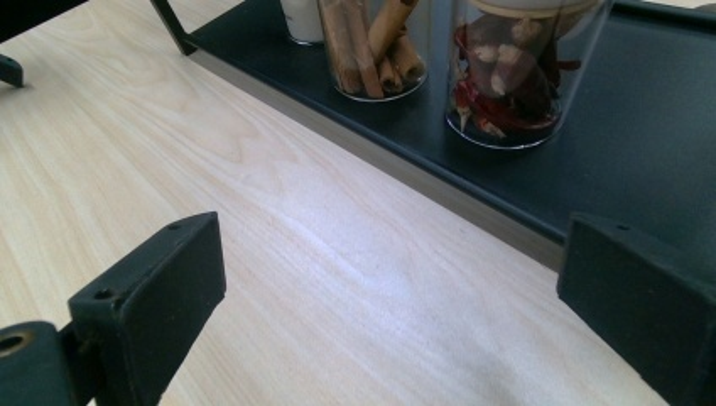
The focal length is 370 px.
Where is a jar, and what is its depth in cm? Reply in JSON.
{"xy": [377, 31], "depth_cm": 19.8}
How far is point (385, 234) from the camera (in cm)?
18.5
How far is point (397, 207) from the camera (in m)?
0.194
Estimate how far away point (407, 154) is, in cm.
19.1
